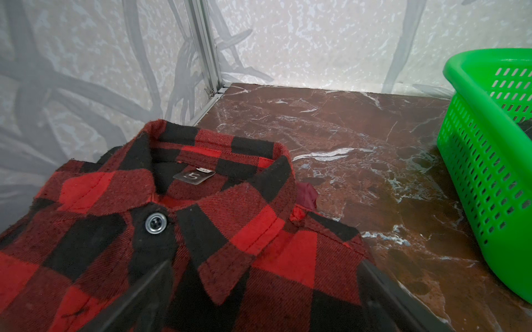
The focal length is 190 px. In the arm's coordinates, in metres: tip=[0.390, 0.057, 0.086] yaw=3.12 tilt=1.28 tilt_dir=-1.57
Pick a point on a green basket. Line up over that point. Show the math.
Green basket: pixel (485, 147)
Where the gripper would land: (265, 284)
Gap right in the image ≈ 0.187 m
Gap up in the image ≈ 0.089 m
Image right, in the arm's axes = (cos(yaw), sin(yaw)) = (cos(3.12), sin(3.12)) = (-1.000, 0.022)
Image up, in the arm's axes = (-sin(yaw), cos(yaw)) = (-0.022, -1.000)
Move = gap right × image right + gap up × image up = 0.187 × (-1.000, 0.022) + 0.089 × (-0.022, -1.000) = (-0.189, -0.085) m
Goal = tip + move = (0.390, 0.057) + (-0.189, -0.085) = (0.201, -0.028) m
Distance to move = √((-0.189)² + (-0.085)²) = 0.207 m
Lined up before the move (within 0.02 m)? 0.207 ≥ 0.02, so no
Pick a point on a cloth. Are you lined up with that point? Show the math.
Cloth: pixel (265, 261)
Where the gripper would land: (265, 284)
Gap right in the image ≈ 0.001 m
Gap up in the image ≈ 0.013 m
Image right, in the arm's axes = (cos(yaw), sin(yaw)) = (cos(3.12), sin(3.12)) = (-1.000, 0.022)
Image up, in the arm's axes = (-sin(yaw), cos(yaw)) = (-0.022, -1.000)
Move = gap right × image right + gap up × image up = 0.001 × (-1.000, 0.022) + 0.013 × (-0.022, -1.000) = (-0.001, -0.013) m
Goal = tip + move = (0.390, 0.057) + (-0.001, -0.013) = (0.389, 0.044) m
Distance to move = √((-0.001)² + (-0.013)²) = 0.013 m
Lined up (within 0.02 m)? 0.013 < 0.02, so yes
